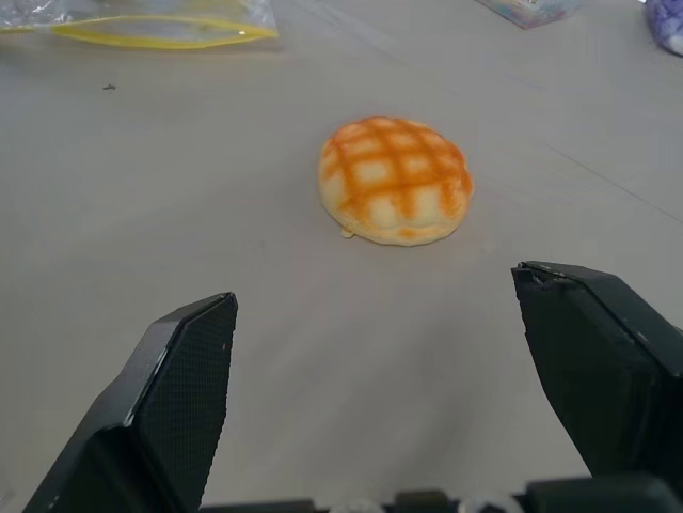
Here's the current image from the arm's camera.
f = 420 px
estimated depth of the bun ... 21.1 centimetres
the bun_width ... 8.5 centimetres
